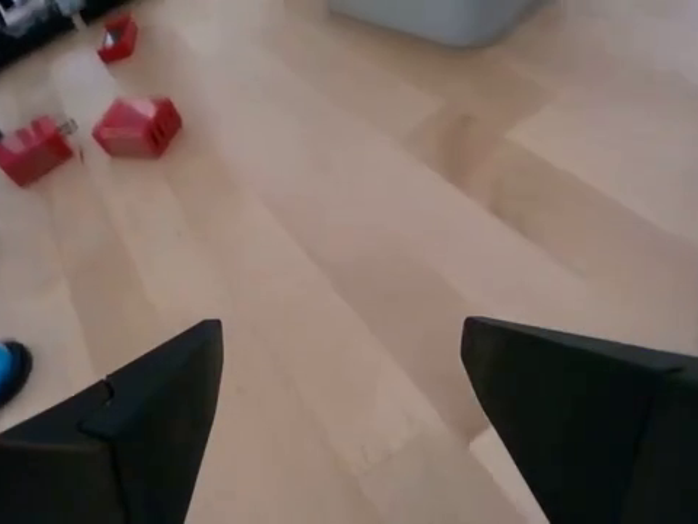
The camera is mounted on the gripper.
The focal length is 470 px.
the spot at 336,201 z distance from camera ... 11.8 in
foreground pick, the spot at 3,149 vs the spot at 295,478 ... The spot at 295,478
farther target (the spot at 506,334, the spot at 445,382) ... The spot at 445,382
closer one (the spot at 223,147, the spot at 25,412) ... The spot at 25,412
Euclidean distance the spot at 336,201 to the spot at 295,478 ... 6.4 in
